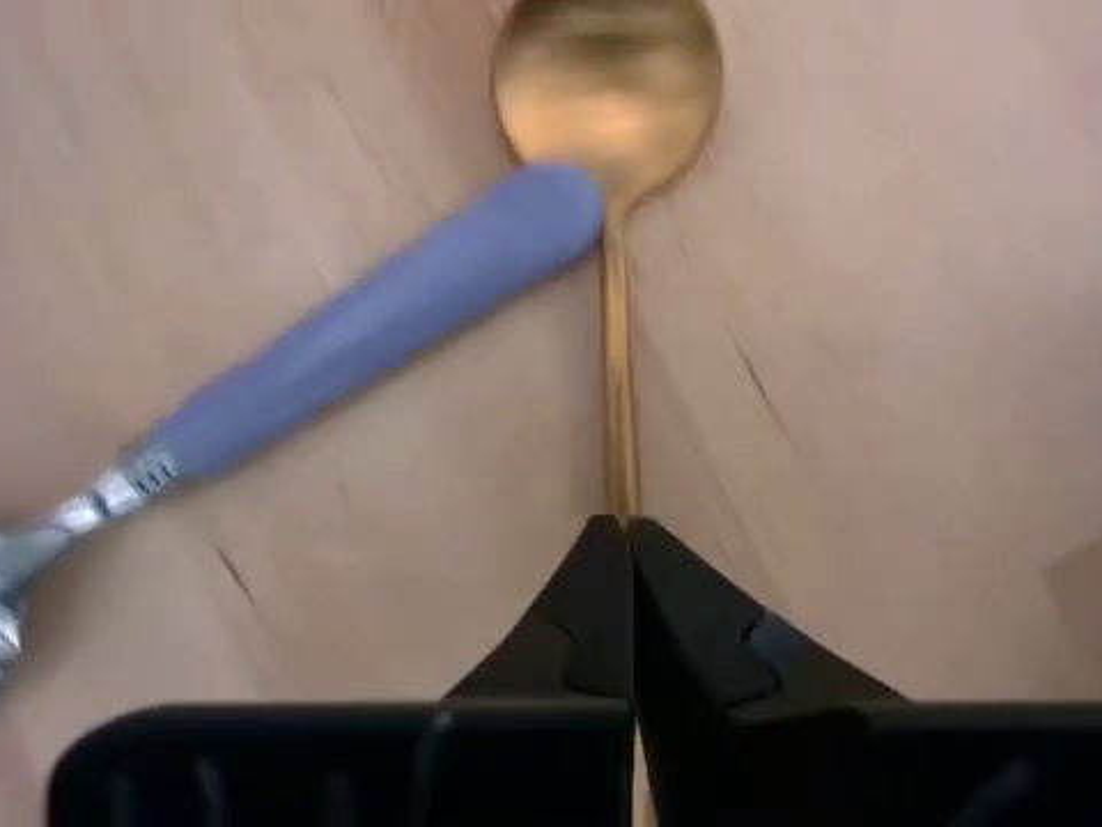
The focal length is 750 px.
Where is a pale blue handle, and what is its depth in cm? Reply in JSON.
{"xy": [520, 233], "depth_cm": 13.1}
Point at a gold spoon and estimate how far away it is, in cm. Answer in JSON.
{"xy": [607, 65], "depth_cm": 13.4}
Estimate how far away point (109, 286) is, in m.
0.14
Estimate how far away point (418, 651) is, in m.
0.14
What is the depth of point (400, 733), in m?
0.03
